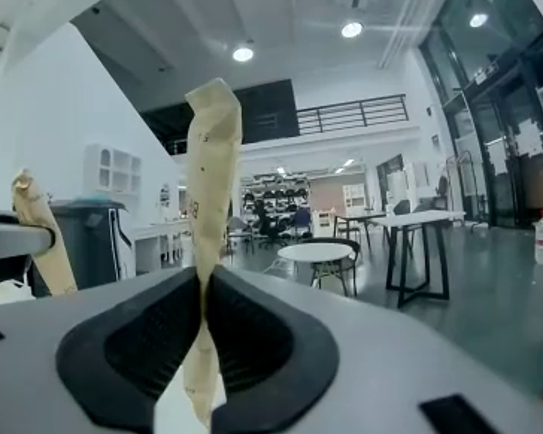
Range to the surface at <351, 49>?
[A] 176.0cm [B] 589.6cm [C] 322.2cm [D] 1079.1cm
B
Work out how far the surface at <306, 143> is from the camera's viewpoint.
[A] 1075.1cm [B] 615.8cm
B
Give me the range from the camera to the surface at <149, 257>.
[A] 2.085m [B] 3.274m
B
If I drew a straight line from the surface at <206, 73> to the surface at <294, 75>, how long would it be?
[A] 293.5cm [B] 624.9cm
A
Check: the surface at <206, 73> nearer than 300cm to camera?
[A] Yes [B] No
B
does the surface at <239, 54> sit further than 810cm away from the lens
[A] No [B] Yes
A
